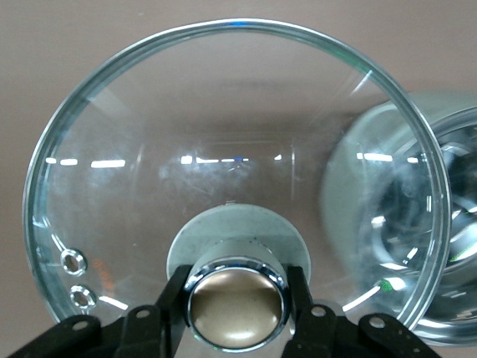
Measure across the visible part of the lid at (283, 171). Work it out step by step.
True span ≈ 22.8 cm
Endpoints: (29, 170), (445, 173)
Span in pixels = √((445 - 29)² + (173 - 170)²) = 416 px
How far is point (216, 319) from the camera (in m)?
0.13
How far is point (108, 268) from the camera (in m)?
0.21
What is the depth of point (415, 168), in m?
0.20
